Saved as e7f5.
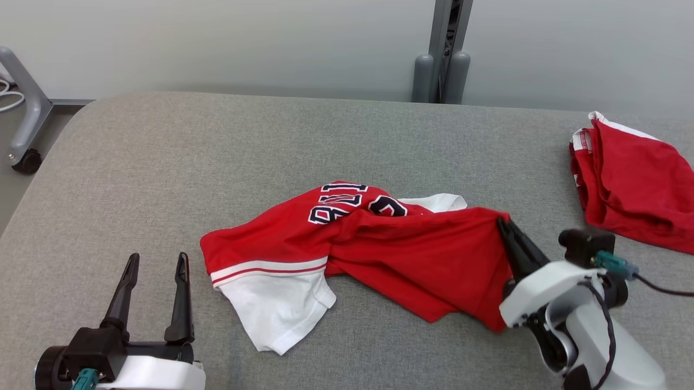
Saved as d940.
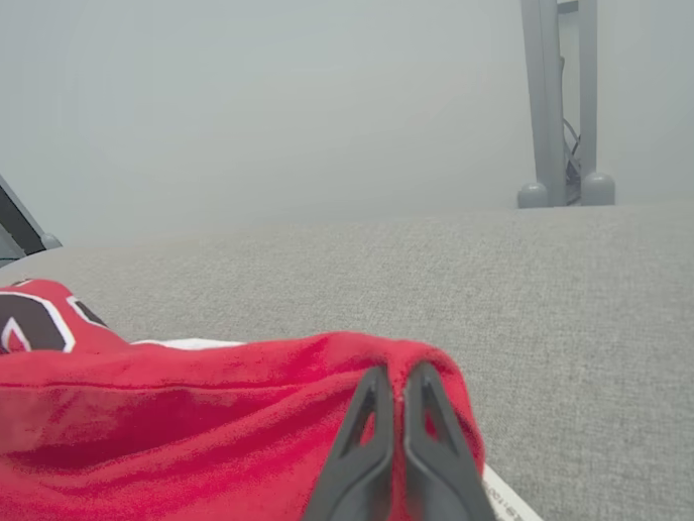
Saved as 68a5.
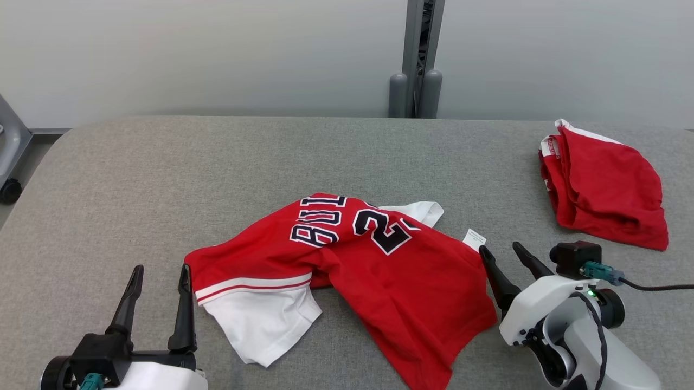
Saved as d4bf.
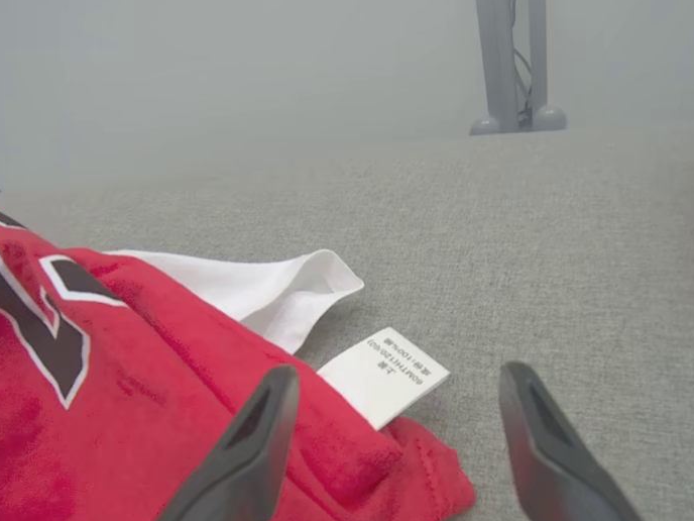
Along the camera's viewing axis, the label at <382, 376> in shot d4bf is 0.143 m out.
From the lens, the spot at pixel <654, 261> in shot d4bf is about 0.190 m away.
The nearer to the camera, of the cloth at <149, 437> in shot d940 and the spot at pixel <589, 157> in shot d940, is the cloth at <149, 437> in shot d940.
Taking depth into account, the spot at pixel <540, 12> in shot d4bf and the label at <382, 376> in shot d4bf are 0.544 m apart.
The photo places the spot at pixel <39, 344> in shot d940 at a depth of 0.154 m.
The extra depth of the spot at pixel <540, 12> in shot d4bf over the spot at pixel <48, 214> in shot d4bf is 0.106 m.
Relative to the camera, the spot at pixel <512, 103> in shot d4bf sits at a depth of 0.622 m.
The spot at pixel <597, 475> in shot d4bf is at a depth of 0.070 m.
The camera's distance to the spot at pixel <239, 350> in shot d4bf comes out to 0.150 m.
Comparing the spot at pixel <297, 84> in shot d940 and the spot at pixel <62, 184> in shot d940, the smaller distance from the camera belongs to the spot at pixel <297, 84> in shot d940.
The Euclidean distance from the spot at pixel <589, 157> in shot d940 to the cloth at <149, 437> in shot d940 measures 0.595 m.
